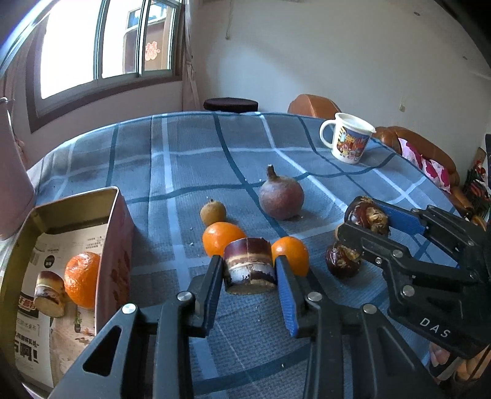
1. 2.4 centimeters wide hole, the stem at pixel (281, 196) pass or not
nope
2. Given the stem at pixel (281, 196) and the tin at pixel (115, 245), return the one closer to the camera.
It's the tin.
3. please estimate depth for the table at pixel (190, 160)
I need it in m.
Looks like 0.279 meters.
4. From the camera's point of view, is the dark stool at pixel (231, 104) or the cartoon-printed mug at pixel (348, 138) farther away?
That's the dark stool.
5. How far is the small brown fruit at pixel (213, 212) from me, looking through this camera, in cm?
Roughly 18.1 centimeters from the viewpoint.
